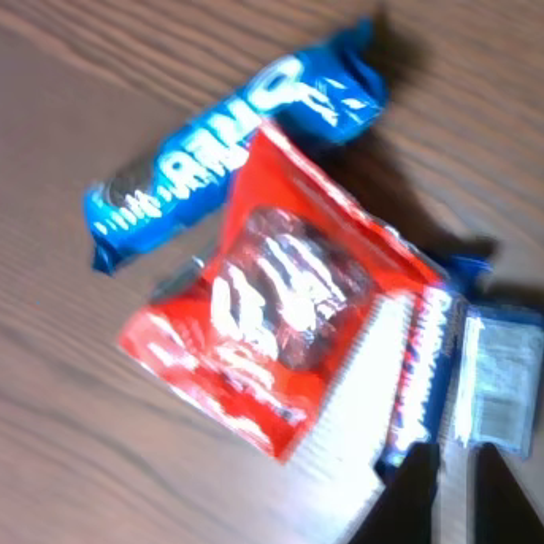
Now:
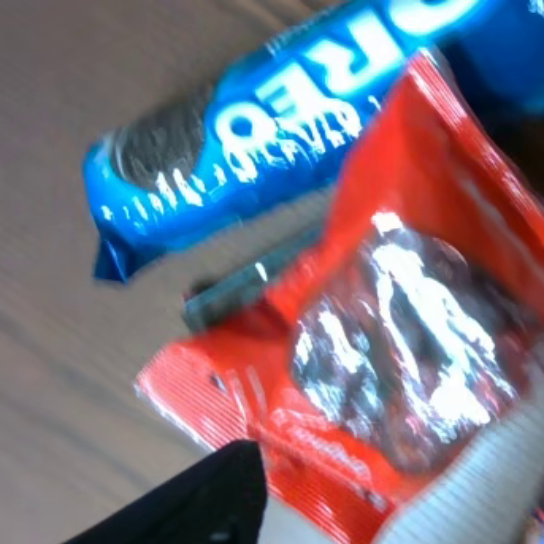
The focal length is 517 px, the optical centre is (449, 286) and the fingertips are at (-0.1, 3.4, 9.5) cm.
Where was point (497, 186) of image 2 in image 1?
[316, 182]
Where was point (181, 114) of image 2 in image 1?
[142, 164]
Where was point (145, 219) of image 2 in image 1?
[124, 229]
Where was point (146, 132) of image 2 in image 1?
[122, 176]
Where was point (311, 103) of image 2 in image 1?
[215, 149]
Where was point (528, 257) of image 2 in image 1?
[337, 218]
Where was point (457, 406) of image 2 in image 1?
[317, 317]
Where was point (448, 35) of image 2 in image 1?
[280, 107]
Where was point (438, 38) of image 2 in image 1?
[275, 109]
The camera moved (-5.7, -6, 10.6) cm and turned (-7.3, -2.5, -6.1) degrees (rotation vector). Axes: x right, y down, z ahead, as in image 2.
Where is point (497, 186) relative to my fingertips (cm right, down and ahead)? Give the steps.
In image 1: (316, 182)
Lens distortion: small
With the camera's turn undone = (316, 182) rotated by (7.3, 2.5, 6.1) degrees = (351, 100)
Parallax in x = 351 - 497 = -146 px
Pixels from centre = 351 - 449 = -98 px
Depth = (focal length * move right - pixels from centre * move ahead) / parallax = (517 * (-5.7) - (-98) * 10.6) / (-146) = (-2946.9 - (-1038.8)) / (-146) = -1908.1 / (-146) = 13.1 cm
Right of the camera = (x - centre x) * depth / focal length = (497 - 449) * 13.1 / 517 = 1.2 cm
Down from the camera = (y - centre y) * depth / focal length = (186 - 286) * 13.1 / 517 = -2.5 cm
Offset = (right, down, depth) - fingertips = (1.2, -2.5, 13.1) - (-0.1, 3.4, 9.5) = (1.3, -5.9, 3.6) cm
Between the fingers? no
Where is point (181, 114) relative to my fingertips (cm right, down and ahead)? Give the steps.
In image 1: (142, 164)
Lens distortion: small
With the camera's turn undone = (142, 164) rotated by (7.3, 2.5, 6.1) degrees = (178, 64)
Parallax in y = 64 - 114 = -50 px
Pixels from centre = 64 - 286 = -222 px
Depth = (focal length * move down - pixels from centre * move ahead) / parallax = (517 * (-6) - (-222) * 10.6) / (-50) = (-3102 - (-2353.2)) / (-50) = -748.8 / (-50) = 15.0 cm
Right of the camera = (x - centre x) * depth / focal length = (181 - 449) * 15.0 / 517 = -7.8 cm
Down from the camera = (y - centre y) * depth / focal length = (114 - 286) * 15.0 / 517 = -5.0 cm
Offset = (right, down, depth) - fingertips = (-7.8, -5.0, 15.0) - (-0.1, 3.4, 9.5) = (-7.7, -8.4, 5.5) cm
Between the fingers? no
